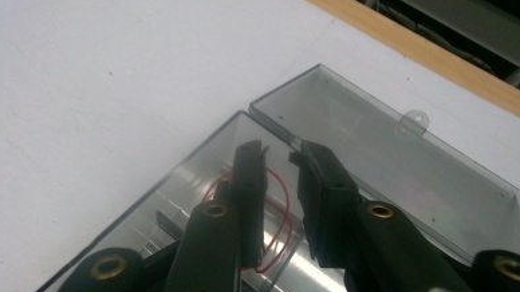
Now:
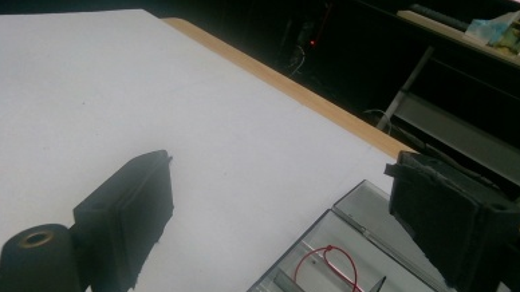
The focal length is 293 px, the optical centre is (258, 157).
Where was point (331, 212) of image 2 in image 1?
[244, 115]
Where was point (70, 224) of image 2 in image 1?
out of view
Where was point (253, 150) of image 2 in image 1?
[157, 35]
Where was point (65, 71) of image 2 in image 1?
out of view
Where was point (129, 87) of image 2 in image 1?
out of view
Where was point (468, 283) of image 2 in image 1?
on the gripper
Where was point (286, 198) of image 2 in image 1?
[200, 100]
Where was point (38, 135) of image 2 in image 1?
out of view
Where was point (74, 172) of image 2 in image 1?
out of view
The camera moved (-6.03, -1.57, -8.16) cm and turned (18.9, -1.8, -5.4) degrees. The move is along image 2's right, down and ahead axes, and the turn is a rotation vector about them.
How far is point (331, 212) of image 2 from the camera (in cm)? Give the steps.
Match in image 1: (244, 115)
Lens distortion: small
Corrected for the turn = (244, 115) rotated by (-18.9, 1.8, 5.4) degrees = (253, 212)
Parallax in x = 253 - 331 = -78 px
Pixels from centre = 253 - 258 = -5 px
Depth = (focal length × move right - pixels from centre × move ahead) / parallax = (293 × (-6.03) - (-5) × (-8.16)) / (-78) = (-1766.79 - 40.8) / (-78) = -1807.59 / (-78) = 23.2 cm
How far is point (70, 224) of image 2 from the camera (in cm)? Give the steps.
Match in image 1: out of view, so can't triangulate
Depth by eye ≈ 21.0 cm
